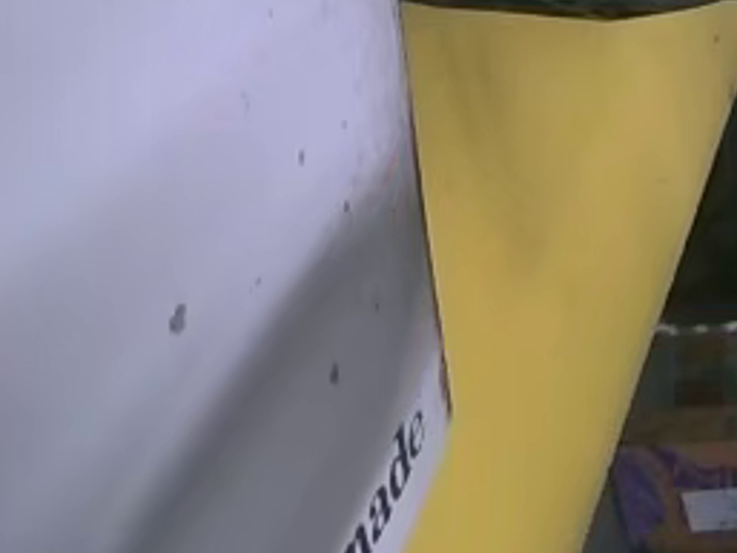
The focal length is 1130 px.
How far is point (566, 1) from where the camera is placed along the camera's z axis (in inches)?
4.75

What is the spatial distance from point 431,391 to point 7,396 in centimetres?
6.5

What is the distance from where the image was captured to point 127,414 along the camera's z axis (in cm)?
7.2

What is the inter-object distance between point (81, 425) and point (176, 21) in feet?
0.084

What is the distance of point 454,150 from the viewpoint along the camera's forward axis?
16.0 cm

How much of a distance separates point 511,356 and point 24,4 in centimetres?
12.0

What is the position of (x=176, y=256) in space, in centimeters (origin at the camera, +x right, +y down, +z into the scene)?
(-1.3, -0.1, 7.5)

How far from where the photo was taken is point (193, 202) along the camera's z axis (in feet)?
0.249

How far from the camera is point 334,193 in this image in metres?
0.096

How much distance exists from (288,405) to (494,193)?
0.085m

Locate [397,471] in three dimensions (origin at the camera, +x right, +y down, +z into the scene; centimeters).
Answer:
(0.3, 1.9, 11.4)

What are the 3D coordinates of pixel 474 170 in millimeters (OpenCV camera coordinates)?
(15, -16, 165)

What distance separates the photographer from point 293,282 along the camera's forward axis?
0.299 feet

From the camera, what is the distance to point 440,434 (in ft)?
0.411

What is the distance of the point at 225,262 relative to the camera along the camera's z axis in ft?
0.267

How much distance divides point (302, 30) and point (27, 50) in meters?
0.032

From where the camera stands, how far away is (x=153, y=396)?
0.074m

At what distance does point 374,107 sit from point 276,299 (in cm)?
2.3
